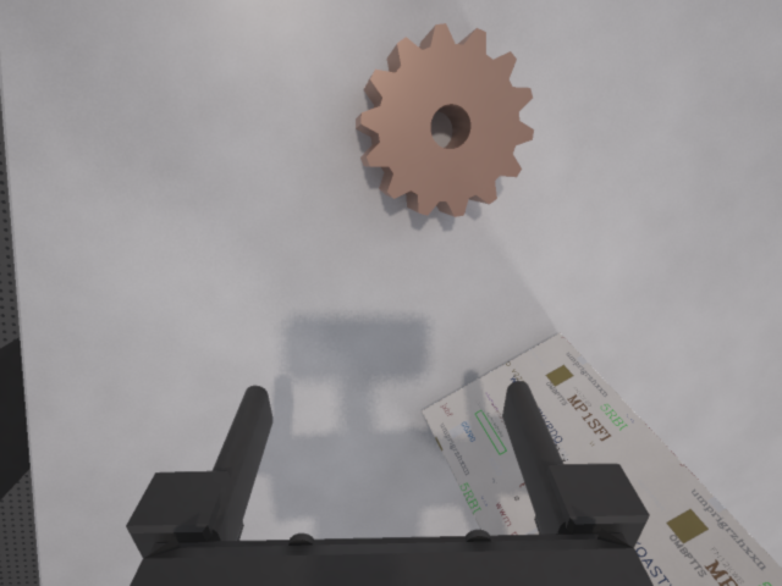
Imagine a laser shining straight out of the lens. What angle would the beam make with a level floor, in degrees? 70 deg
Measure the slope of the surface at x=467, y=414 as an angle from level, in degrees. 65 deg
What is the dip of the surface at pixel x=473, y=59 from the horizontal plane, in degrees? 0 deg
